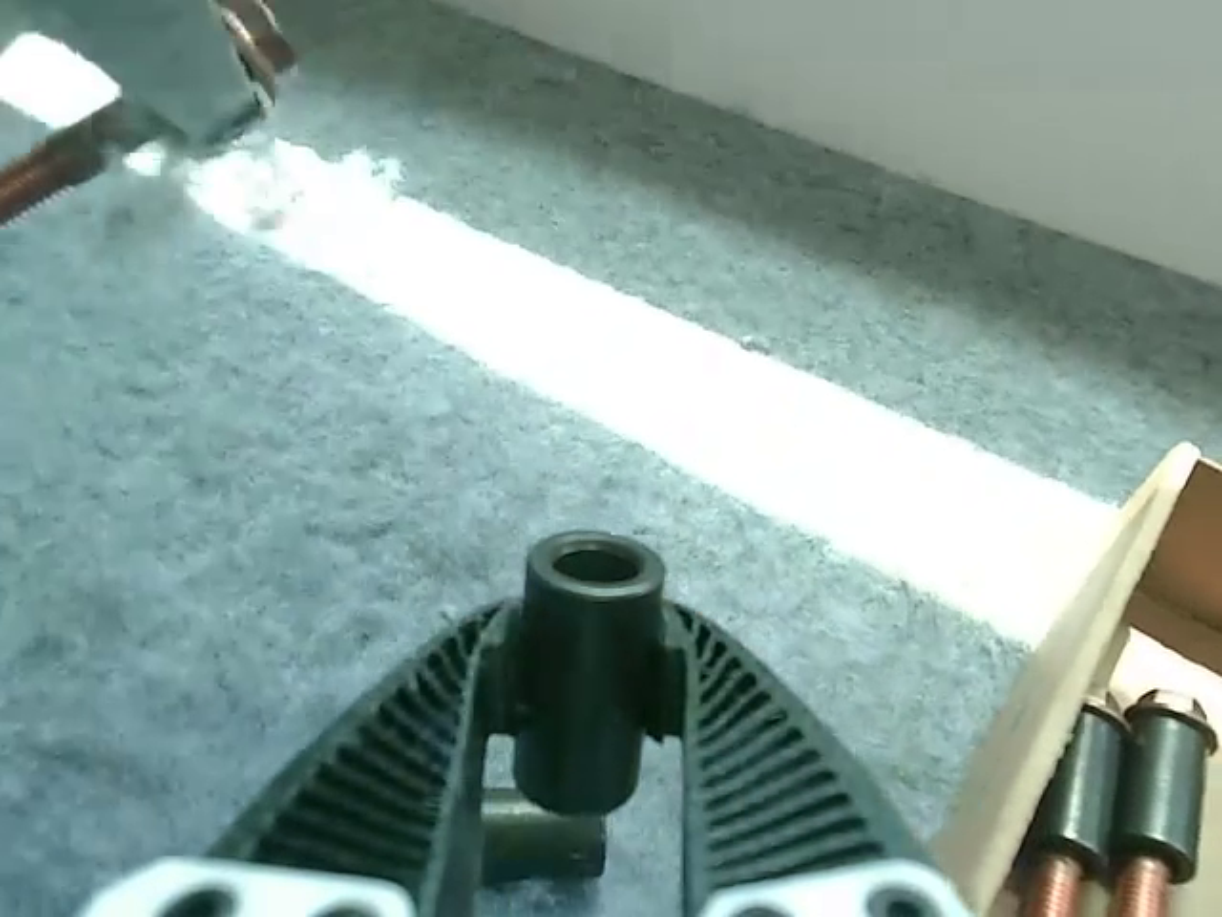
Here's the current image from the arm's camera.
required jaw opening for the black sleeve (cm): 2
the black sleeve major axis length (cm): 4
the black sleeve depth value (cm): 11
